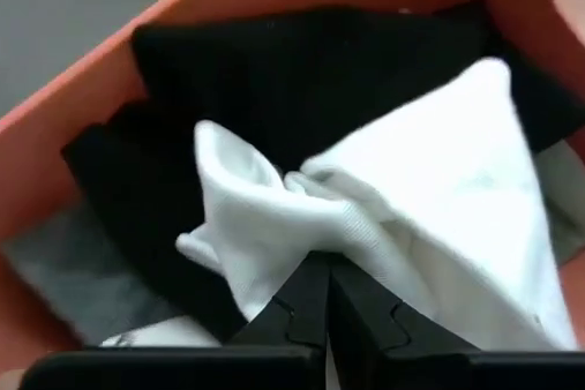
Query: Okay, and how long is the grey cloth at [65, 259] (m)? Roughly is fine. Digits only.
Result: 0.04
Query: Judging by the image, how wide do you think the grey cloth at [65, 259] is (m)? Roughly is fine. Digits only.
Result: 0.02
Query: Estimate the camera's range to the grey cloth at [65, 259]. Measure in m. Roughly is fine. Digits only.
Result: 0.10
